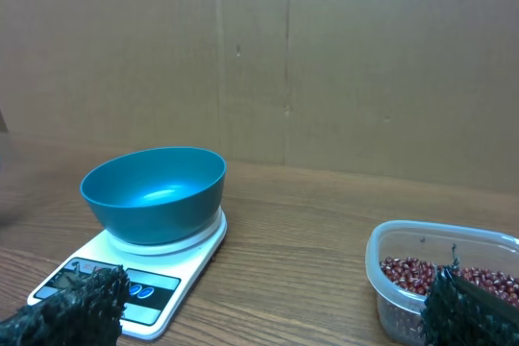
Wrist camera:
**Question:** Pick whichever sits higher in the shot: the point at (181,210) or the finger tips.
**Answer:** In the shot, the point at (181,210) appears higher than the finger tips.

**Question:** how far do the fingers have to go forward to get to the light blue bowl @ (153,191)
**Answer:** Ignoring sideways offset, the light blue bowl @ (153,191) is ahead of the fingertips along the gripper's axis by 32.2 cm.

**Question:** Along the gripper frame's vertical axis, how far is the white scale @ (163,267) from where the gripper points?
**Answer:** In the gripper's own frame, the vertical correction needed to align with the white scale @ (163,267) is 16.7 cm down.

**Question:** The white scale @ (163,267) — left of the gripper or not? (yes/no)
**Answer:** yes

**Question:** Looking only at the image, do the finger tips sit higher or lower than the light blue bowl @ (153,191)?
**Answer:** The finger tips are lower in the image.

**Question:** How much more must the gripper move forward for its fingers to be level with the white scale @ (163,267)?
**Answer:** The axial distance from the jaws to the white scale @ (163,267) is 19.4 cm.

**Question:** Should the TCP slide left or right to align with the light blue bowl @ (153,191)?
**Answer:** To center on the light blue bowl @ (153,191), the arm must translate left.

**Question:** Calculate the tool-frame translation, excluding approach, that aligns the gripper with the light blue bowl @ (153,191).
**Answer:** To line the gripper up with the light blue bowl @ (153,191) in its own frame, it should move 18.4 cm to the left and 14.1 cm down.

